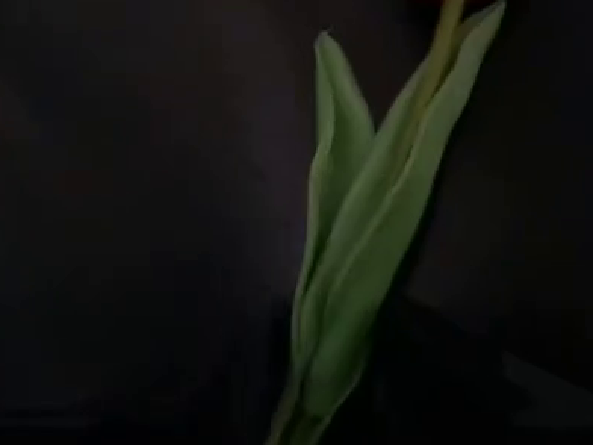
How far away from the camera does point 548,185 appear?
9.9 centimetres

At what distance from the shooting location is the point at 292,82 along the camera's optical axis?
0.120 m

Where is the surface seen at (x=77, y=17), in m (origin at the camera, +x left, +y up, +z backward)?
(0.064, 0.060, -0.142)

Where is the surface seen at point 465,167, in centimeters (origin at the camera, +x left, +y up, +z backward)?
(-3.5, 1.1, -10.4)

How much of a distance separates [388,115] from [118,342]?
0.083m

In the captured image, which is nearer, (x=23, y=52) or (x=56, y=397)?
(x=56, y=397)

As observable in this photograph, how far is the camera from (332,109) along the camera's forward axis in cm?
11.3

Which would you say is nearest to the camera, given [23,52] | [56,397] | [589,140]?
[589,140]

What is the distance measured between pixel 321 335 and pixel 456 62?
0.065m

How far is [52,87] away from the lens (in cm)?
13.9

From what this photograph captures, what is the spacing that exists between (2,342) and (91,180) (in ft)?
0.159

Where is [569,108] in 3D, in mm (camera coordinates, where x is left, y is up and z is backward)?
(-54, 23, -101)

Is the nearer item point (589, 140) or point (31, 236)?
point (589, 140)

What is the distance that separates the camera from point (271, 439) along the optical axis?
0.103 metres

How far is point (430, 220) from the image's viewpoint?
0.104 metres

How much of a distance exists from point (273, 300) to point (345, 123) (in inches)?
1.70

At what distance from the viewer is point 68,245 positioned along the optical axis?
0.416 feet

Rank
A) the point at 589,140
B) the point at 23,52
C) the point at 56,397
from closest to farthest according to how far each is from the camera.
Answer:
the point at 589,140 < the point at 56,397 < the point at 23,52

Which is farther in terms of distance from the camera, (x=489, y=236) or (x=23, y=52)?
(x=23, y=52)

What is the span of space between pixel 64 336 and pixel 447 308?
9.2 centimetres

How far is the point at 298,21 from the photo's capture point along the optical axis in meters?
0.123

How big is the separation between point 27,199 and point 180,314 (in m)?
0.057

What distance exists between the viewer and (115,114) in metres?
0.131
